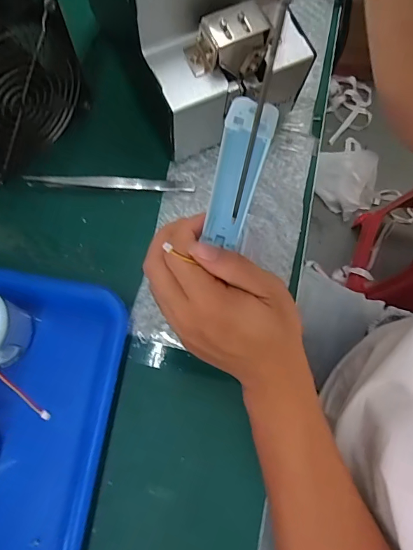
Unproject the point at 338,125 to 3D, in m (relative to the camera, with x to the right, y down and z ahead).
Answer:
(0.404, -0.457, 1.224)

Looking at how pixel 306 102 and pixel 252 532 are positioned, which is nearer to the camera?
pixel 252 532

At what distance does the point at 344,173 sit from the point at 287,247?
89.3 centimetres

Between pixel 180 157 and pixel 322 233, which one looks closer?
pixel 180 157

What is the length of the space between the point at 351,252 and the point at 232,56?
0.963 m

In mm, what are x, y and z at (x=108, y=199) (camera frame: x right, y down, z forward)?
(-86, -67, 352)

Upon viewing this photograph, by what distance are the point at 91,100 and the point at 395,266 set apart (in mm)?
1081

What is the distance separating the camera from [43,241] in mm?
344

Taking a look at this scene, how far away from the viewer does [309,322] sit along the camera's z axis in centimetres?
48.1

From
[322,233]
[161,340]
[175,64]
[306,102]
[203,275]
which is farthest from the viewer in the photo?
[322,233]

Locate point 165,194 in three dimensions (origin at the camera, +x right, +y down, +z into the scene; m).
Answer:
(-0.036, -0.071, 0.355)

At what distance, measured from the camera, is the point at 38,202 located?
34.9 cm

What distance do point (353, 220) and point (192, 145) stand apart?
0.871 metres

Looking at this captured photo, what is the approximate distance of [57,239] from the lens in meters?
0.346

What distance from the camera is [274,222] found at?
0.352 metres

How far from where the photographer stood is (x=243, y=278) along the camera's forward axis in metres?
0.262

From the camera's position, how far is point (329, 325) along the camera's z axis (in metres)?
0.477

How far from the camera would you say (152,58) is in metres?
0.294

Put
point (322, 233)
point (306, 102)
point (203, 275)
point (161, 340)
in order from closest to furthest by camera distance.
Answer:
point (203, 275) < point (161, 340) < point (306, 102) < point (322, 233)

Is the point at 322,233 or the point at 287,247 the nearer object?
the point at 287,247

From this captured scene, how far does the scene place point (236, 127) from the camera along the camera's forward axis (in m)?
0.206

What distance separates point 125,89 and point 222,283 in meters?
0.224

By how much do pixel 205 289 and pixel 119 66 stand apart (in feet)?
0.763
